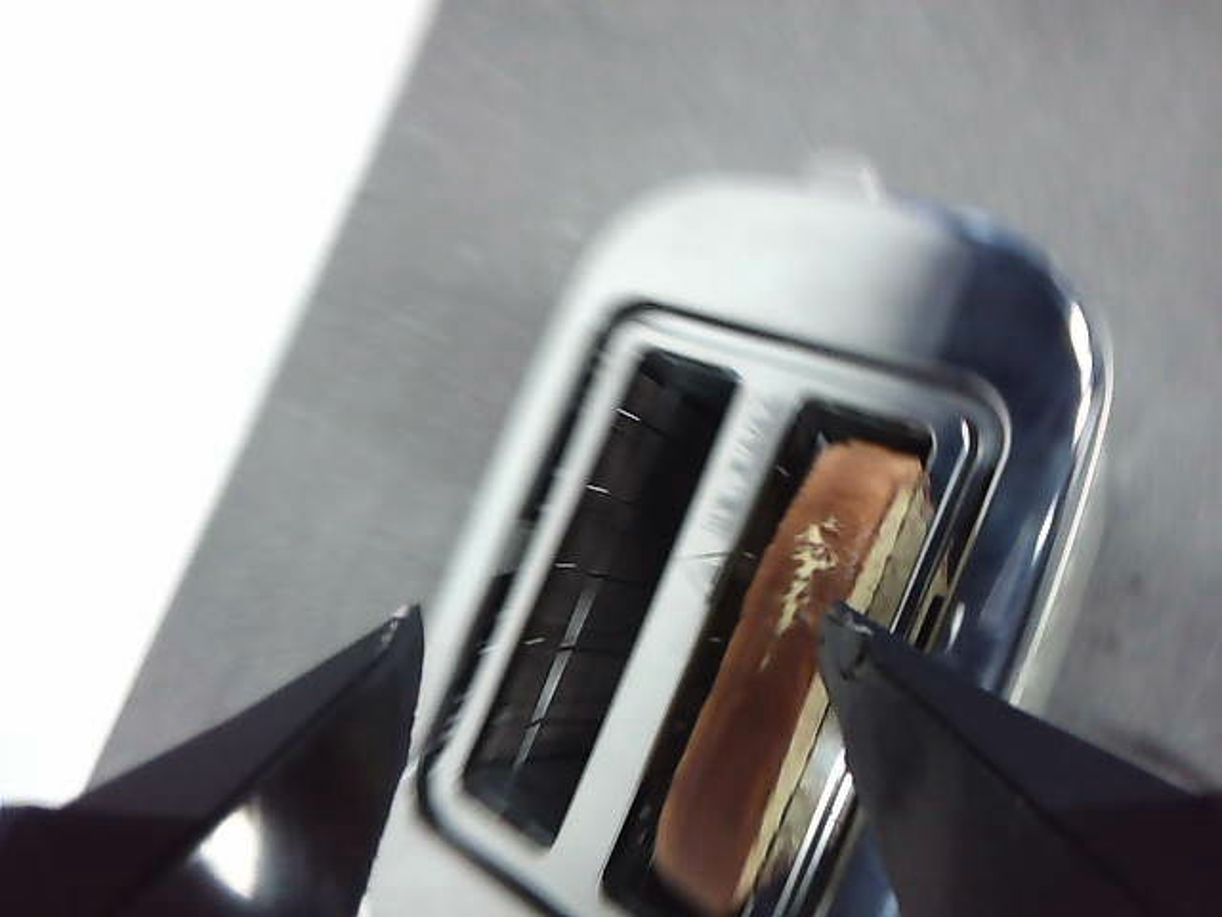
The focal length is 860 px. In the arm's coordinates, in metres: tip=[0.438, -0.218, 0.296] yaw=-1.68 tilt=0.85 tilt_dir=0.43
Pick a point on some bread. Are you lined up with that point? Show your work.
Bread: pixel (793, 652)
Spot straight below the gripper: (750, 665)
Gap right in the image ~ 0.009 m
Gap up in the image ~ 0.002 m
Image right, in the arm's axes = (cos(yaw), sin(yaw)) = (cos(-1.68), sin(-1.68)) = (-0.109, -0.994)
Image up, in the arm's axes = (-sin(yaw), cos(yaw)) = (0.994, -0.109)
Move = gap right * image right + gap up * image up = 0.009 * (-0.109, -0.994) + 0.002 * (0.994, -0.109) = (0.001, -0.009) m
Goal = tip + move = (0.438, -0.218) + (0.001, -0.009) = (0.439, -0.227) m
Length of the move = sqrt(0.001**2 + (-0.009)**2) = 0.009 m
Lined up (within 0.02 m)? 0.009 < 0.02, so yes
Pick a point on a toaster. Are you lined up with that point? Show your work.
Toaster: pixel (802, 251)
Spot straight below the gripper: (750, 665)
Gap right in the image ~ 0.004 m
Gap up in the image ~ 0.116 m
Image right, in the arm's axes = (cos(yaw), sin(yaw)) = (cos(-1.68), sin(-1.68)) = (-0.109, -0.994)
Image up, in the arm's axes = (-sin(yaw), cos(yaw)) = (0.994, -0.109)
Move = gap right * image right + gap up * image up = 0.004 * (-0.109, -0.994) + 0.116 * (0.994, -0.109) = (0.115, -0.017) m
Goal = tip + move = (0.438, -0.218) + (0.115, -0.017) = (0.553, -0.235) m
Length of the move = sqrt(0.115**2 + (-0.017)**2) = 0.116 m
Lined up (within 0.02 m)? 0.116 >= 0.02, so no
